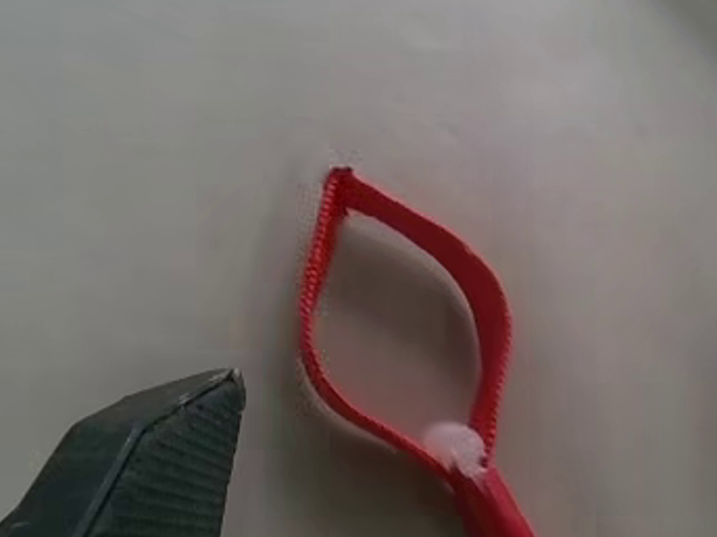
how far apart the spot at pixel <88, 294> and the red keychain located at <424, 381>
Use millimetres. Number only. 51
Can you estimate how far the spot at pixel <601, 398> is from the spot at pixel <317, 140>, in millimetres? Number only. 65
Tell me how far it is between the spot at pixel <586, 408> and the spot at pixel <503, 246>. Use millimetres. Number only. 32
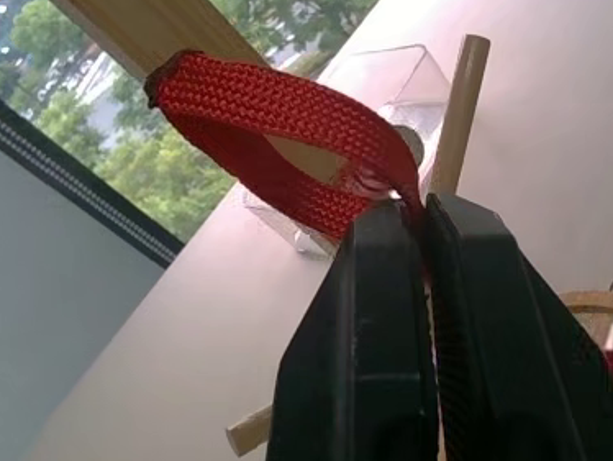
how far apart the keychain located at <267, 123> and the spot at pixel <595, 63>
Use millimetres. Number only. 384
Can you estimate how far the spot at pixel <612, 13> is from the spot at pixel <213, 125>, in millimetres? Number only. 422
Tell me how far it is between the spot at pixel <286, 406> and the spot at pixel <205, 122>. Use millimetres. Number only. 47
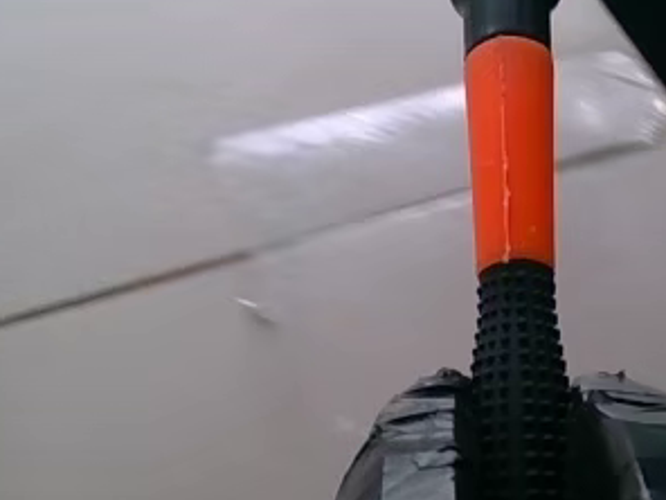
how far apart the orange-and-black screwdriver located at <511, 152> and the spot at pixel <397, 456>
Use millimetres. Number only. 44
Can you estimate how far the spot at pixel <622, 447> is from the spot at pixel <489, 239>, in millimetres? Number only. 38
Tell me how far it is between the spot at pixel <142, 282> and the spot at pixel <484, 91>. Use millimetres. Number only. 123
